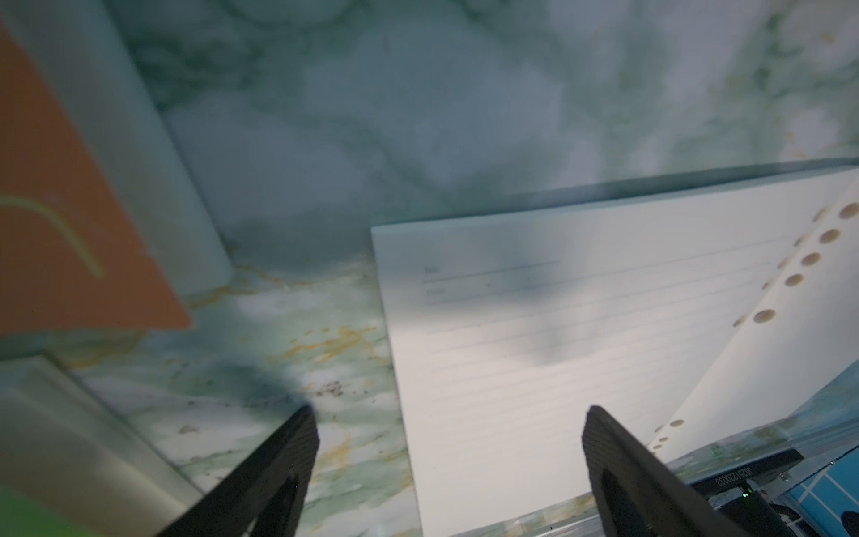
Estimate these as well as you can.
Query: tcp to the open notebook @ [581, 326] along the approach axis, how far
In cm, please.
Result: 1.9
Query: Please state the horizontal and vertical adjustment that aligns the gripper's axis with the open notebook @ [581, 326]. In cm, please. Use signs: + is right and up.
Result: [4.8, 2.1]
